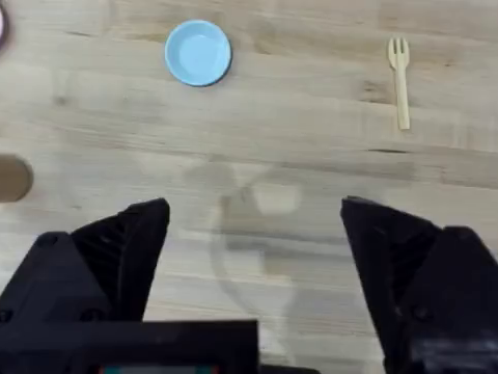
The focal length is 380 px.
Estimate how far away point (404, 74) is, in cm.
47.0
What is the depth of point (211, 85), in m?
0.467
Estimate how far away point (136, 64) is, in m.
0.464
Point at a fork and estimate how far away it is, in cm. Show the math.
Pixel: (400, 67)
Opposite edges: (398, 37), (399, 129)
Size in pixels = sqrt((399 - 398)^2 + (129 - 37)^2) = 92 px
Physical size ≈ 11.4 cm
Depth = focal length * physical size / size in pixels = 380 * 11.4 / 92 = 47.1 cm
